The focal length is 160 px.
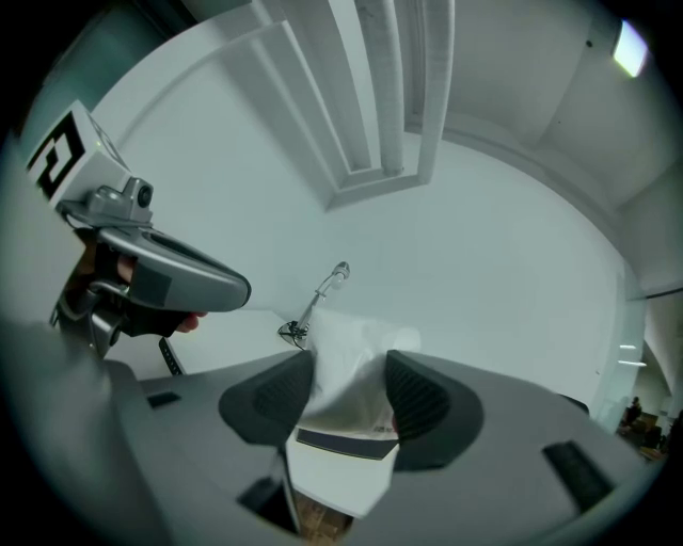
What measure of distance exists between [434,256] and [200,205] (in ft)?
3.264

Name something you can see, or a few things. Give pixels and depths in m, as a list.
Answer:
- tissues (348, 357): 0.108 m

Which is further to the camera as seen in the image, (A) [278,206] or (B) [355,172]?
(B) [355,172]

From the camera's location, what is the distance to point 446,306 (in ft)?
2.211

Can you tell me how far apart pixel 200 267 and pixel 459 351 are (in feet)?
2.942

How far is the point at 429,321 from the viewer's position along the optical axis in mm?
681

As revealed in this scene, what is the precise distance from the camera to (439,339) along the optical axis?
0.649 meters

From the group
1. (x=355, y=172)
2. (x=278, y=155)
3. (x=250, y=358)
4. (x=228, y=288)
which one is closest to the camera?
(x=228, y=288)

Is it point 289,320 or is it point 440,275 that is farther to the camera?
point 289,320

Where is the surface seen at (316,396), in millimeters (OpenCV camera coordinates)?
(-20, 91, 100)

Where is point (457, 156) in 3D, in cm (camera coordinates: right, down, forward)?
(78.0, -79.8, 82.7)

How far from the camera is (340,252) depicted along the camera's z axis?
0.887 meters

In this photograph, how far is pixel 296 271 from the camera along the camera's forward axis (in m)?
0.941

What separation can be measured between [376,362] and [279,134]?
2.649 feet

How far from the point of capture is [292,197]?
0.731 meters

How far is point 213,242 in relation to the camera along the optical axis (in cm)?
49.1

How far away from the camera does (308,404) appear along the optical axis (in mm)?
99

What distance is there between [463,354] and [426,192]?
0.886 m
